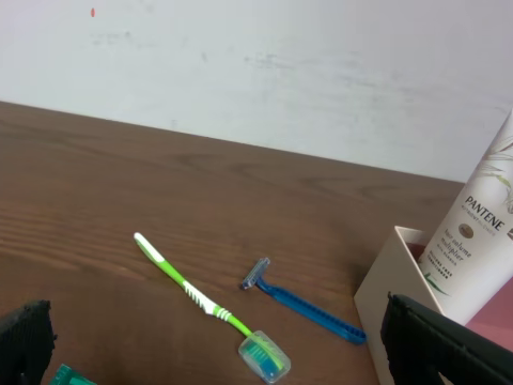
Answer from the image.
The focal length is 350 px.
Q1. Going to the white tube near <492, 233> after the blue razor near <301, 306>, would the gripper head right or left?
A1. Right

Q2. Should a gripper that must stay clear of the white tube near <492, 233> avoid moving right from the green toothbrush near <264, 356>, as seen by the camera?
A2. Yes

